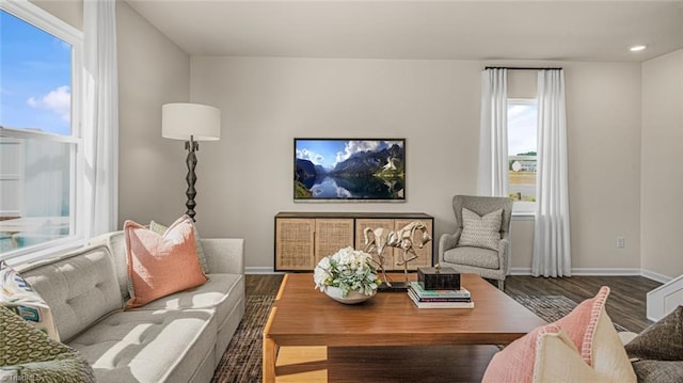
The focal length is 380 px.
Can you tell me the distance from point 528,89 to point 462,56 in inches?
37.0

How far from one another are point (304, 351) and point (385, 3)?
8.76 feet

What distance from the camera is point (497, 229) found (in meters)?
3.91

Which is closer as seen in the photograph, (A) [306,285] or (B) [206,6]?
(A) [306,285]

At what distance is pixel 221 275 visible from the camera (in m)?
2.71

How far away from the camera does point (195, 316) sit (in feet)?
6.51

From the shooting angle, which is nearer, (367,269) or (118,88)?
(367,269)

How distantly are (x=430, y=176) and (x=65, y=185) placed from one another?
3616mm

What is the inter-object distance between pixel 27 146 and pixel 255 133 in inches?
99.1

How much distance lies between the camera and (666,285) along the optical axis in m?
3.11

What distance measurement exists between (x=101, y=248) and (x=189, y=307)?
0.57m

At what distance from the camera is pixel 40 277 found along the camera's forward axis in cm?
159

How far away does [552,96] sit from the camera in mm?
4531

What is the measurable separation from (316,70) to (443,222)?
94.3 inches

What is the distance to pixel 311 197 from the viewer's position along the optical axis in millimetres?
4605

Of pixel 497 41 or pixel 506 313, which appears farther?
pixel 497 41

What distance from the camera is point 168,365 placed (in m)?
1.50

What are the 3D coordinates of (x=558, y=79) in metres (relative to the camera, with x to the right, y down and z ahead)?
(2.59, -1.34, 4.54)

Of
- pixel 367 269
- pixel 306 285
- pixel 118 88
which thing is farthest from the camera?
pixel 118 88

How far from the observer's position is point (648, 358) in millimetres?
931

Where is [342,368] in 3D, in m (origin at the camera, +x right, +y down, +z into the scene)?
(0.00, 0.83, 1.79)

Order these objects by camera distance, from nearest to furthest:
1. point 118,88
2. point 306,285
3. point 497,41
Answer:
point 306,285 → point 118,88 → point 497,41

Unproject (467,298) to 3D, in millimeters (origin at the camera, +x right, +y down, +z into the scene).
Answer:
(688, 581, 2072)
